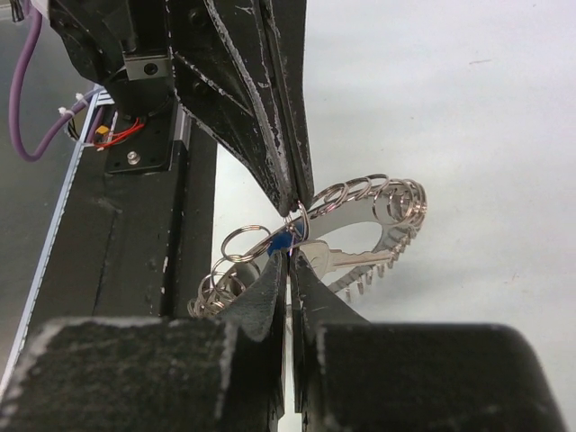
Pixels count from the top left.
<question>How far off is pixel (541,227) from whoever took this picture?</question>
<answer>30.9 cm</answer>
<question>How distant is pixel (8,142) from pixel (271,152)?</question>
<answer>47.2 cm</answer>
<question>I'd like to know the distance between pixel (490,145) and pixel (332,76).</question>
<answer>19.7 cm</answer>
